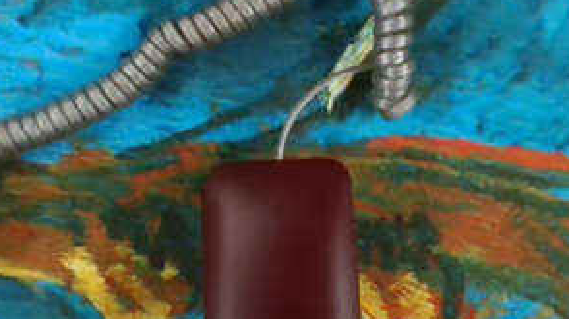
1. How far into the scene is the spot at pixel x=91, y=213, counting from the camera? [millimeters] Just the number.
299
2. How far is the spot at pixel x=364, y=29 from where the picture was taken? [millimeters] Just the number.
296
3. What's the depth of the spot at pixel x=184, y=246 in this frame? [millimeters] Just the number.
301
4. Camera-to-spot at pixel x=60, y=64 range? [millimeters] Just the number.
294
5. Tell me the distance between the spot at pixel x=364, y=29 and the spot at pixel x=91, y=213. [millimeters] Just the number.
112
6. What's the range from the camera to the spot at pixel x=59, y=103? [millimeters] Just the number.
292
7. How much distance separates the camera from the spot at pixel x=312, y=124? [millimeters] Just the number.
299
